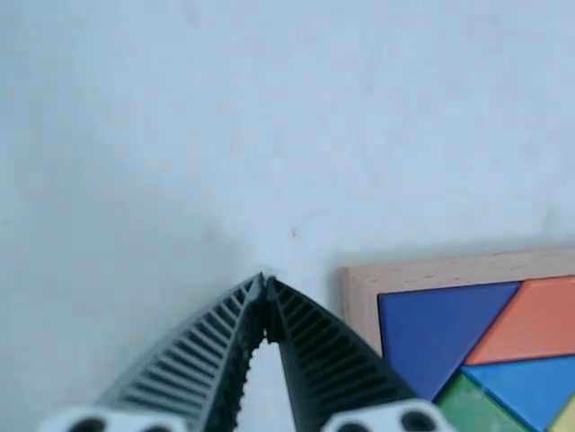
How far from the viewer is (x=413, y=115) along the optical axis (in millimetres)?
148

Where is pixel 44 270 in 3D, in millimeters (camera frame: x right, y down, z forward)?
(-87, 18, 145)

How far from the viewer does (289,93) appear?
148mm

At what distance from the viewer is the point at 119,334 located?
144mm

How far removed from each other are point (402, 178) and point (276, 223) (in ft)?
0.158

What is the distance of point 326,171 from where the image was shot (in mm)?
147

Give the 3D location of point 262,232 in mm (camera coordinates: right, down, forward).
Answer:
(-10, 4, 146)

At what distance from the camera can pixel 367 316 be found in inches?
5.47

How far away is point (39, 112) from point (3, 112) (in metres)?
0.013

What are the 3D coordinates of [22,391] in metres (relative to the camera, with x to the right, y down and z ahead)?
(-0.094, 0.060, 0.142)

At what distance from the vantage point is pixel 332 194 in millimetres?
146

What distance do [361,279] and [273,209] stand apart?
4.0 cm

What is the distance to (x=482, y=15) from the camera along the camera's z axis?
0.490 ft

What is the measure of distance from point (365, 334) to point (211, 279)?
0.057 metres

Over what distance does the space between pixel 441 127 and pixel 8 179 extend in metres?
0.157

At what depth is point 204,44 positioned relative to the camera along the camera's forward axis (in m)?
0.149

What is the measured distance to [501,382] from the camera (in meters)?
0.136

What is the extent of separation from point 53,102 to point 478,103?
0.154 m
